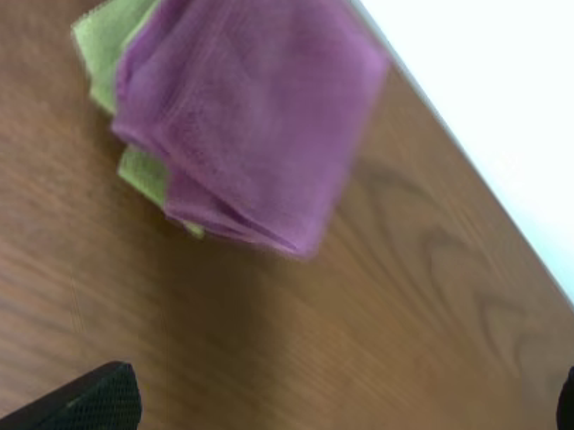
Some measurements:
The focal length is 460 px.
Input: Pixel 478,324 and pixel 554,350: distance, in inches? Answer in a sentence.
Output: As the crow flies, pixel 478,324 to pixel 554,350 is 7.1 in.
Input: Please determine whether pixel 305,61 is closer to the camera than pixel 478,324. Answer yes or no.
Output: Yes.
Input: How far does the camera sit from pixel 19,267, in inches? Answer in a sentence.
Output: From the look of it, pixel 19,267 is 9.5 in from the camera.
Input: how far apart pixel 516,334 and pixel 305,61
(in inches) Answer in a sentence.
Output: Between pixel 516,334 and pixel 305,61, the distance is 16.2 in.
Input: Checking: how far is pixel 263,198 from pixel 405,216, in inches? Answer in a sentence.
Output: The real-world distance between pixel 263,198 and pixel 405,216 is approximately 7.5 in.
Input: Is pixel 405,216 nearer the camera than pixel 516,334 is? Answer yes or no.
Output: Yes.
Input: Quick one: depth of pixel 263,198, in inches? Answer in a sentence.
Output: From the look of it, pixel 263,198 is 9.3 in from the camera.
